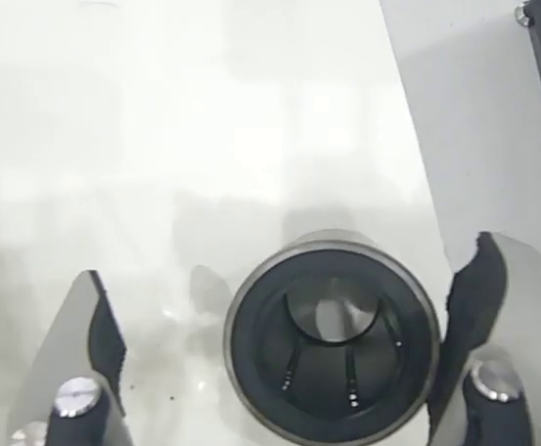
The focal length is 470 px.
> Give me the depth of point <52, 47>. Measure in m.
0.19 m
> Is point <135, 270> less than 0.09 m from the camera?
no
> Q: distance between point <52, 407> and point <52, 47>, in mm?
149 mm
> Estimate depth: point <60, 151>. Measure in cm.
19 cm
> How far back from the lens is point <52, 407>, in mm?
85 mm
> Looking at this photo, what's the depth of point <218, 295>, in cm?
18 cm
